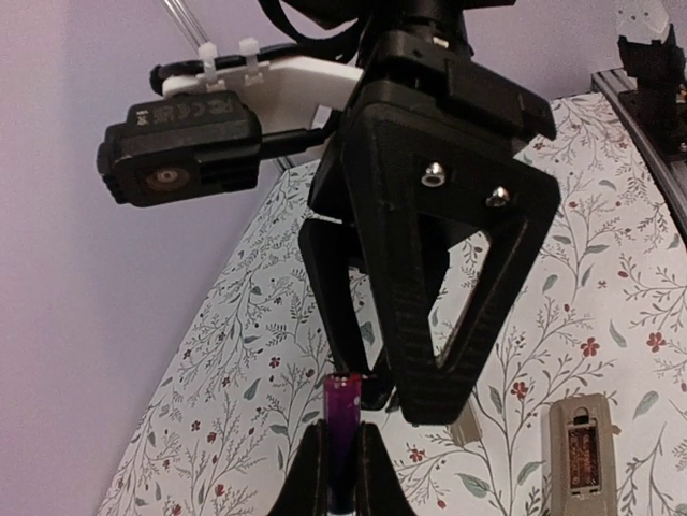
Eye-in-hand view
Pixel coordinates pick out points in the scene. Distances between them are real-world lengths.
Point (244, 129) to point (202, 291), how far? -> It comes to 59.7 centimeters.
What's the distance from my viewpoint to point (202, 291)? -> Roughly 64.5 centimeters.
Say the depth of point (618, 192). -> Point (618, 192) sits about 34.5 centimeters away.
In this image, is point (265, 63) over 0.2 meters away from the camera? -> No.
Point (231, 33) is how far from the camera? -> Close to 68.7 centimeters.
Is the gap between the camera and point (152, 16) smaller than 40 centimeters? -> No.
